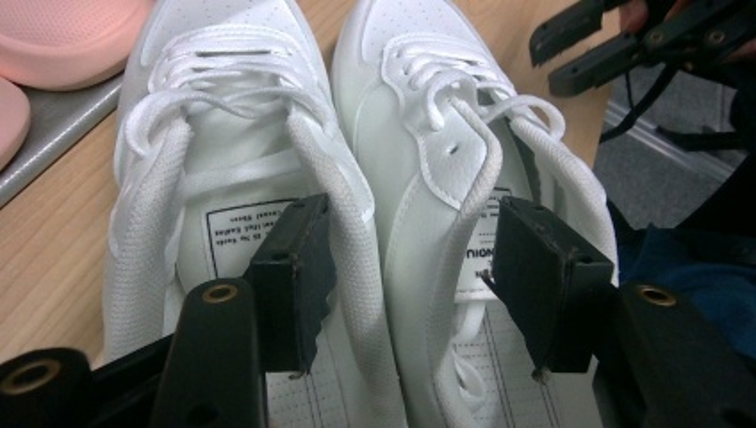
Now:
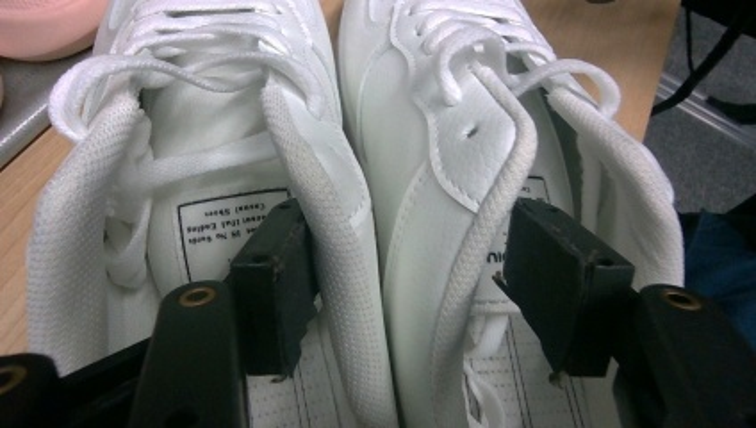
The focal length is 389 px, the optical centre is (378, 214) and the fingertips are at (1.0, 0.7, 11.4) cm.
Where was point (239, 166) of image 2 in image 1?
[262, 179]
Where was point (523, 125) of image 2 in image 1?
[491, 144]
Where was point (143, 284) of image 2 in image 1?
[171, 284]
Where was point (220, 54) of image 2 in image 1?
[247, 88]
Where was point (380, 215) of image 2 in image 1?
[379, 218]
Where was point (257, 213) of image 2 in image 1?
[275, 218]
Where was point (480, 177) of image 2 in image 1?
[461, 183]
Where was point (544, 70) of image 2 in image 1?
[507, 103]
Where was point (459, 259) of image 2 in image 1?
[446, 251]
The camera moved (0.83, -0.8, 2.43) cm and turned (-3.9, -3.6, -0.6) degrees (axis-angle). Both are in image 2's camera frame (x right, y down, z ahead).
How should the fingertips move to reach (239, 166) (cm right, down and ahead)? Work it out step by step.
Same point in image 1: (262, 179)
Lens distortion: small
With the camera's turn undone = (262, 179) rotated by (3.9, 3.6, 0.6) degrees = (288, 152)
Parallax in x = 288 - 239 = 49 px
Pixels from centre = 288 - 378 = -90 px
Depth = (focal length * move right - pixels from centre * move ahead) / parallax = (389 * 0.83 - (-90) * 2.43) / 49 = (322.87 - (-218.7)) / 49 = 541.57 / 49 = 11.1 cm
Right of the camera = (x - centre x) * depth / focal length = (239 - 378) * 11.1 / 389 = -4.0 cm
Down from the camera = (y - centre y) * depth / focal length = (166 - 214) * 11.1 / 389 = -1.4 cm
Offset = (right, down, depth) - fingertips = (-4.0, -1.4, 11.1) - (1.0, 0.7, 11.4) = (-5.0, -2.1, -0.3) cm
Between the fingers? no
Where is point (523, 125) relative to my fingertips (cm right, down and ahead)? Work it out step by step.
Same point in image 1: (491, 144)
Lens distortion: small
With the camera's turn undone = (491, 144) rotated by (3.9, 3.6, 0.6) degrees = (521, 116)
Parallax in y = 116 - 125 = -9 px, too small to triangulate
Depth by eye ~ 9.4 cm
Right of the camera = (x - centre x) * depth / focal length = (523 - 378) * 9.4 / 389 = 3.5 cm
Down from the camera = (y - centre y) * depth / focal length = (125 - 214) * 9.4 / 389 = -2.2 cm
Offset = (right, down, depth) - fingertips = (3.5, -2.2, 9.4) - (1.0, 0.7, 11.4) = (2.5, -2.9, -2.0) cm
Between the fingers? no
